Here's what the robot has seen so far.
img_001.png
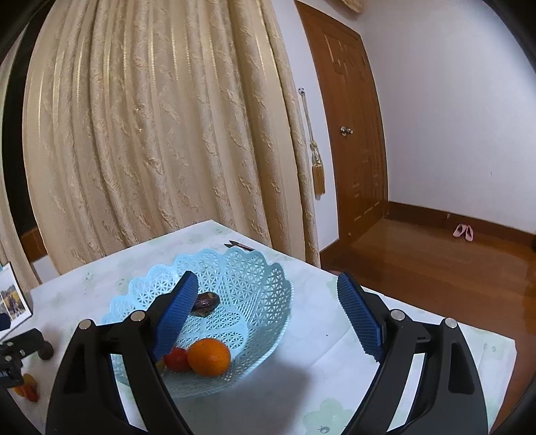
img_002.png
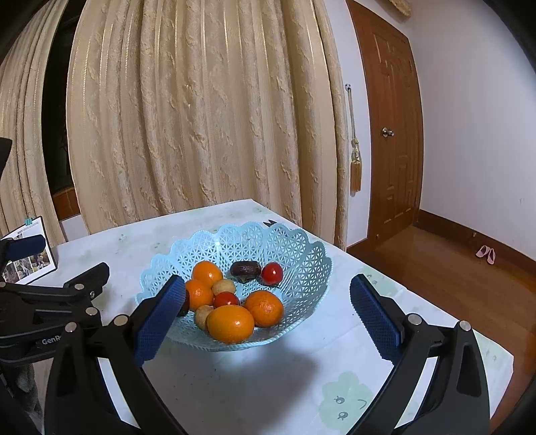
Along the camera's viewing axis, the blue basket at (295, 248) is 270 mm out.
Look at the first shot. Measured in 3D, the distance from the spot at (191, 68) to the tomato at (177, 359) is 871 mm.
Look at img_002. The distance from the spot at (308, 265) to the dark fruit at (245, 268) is 76 mm.
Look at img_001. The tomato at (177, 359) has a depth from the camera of 144 mm.
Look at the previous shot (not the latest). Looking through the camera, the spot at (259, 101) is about 787 mm away.
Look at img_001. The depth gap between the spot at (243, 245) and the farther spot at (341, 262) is 1111 mm.
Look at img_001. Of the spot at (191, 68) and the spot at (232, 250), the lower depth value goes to the spot at (232, 250).
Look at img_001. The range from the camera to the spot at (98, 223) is 568 mm.
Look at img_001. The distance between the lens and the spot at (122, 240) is 654 mm.
